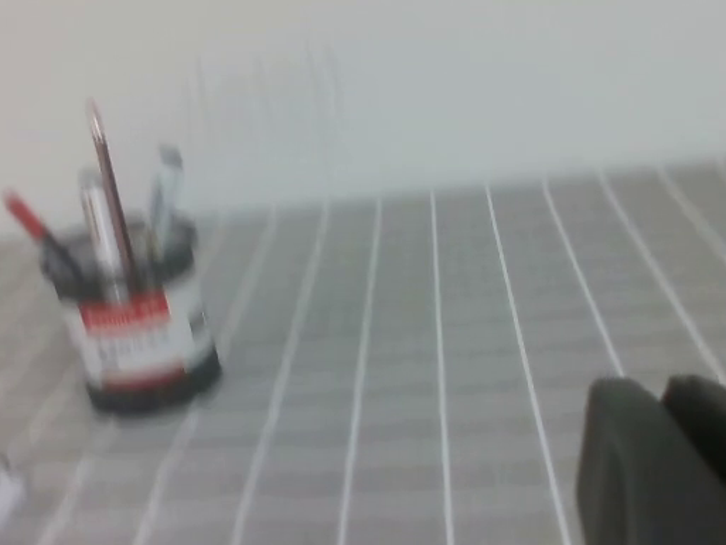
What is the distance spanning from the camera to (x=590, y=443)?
4.59 inches

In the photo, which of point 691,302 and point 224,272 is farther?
point 224,272

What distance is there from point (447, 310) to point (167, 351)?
0.186 metres

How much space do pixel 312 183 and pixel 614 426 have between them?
657mm

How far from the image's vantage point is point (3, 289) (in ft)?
2.256

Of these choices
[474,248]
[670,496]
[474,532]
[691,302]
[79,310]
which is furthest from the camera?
[474,248]

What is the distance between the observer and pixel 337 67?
0.701 metres

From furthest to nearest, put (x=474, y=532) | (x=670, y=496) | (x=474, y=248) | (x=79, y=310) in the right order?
(x=474, y=248) → (x=79, y=310) → (x=474, y=532) → (x=670, y=496)

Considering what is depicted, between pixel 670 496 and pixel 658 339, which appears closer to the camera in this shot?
pixel 670 496

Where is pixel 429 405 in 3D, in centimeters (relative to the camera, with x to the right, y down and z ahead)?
(3.6, 7.2, 46.0)

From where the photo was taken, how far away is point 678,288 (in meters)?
0.545

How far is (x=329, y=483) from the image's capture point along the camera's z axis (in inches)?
16.11

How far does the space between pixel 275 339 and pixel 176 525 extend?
0.578 feet

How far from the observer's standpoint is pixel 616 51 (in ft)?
2.263

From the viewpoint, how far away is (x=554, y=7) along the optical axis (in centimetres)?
67.5

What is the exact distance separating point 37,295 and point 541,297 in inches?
15.22

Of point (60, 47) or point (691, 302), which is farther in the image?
point (60, 47)

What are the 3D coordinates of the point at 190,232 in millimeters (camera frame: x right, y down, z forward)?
(-101, -23, 499)

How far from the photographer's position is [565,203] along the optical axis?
69.0 cm

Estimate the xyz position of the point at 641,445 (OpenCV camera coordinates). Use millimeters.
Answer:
(30, 19, 95)

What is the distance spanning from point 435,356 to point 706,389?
39.8 cm

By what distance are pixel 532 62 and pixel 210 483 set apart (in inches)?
17.33

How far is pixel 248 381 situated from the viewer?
0.507 m
